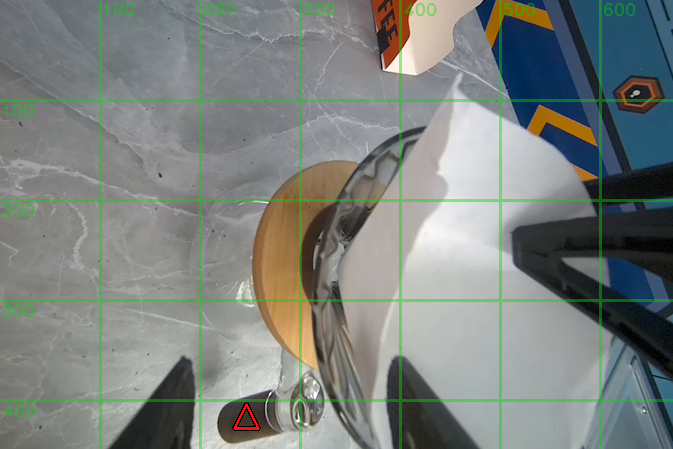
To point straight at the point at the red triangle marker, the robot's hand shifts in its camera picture down.
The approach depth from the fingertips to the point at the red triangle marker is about 6.1 cm.
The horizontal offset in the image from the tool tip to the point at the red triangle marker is 2.7 cm left.
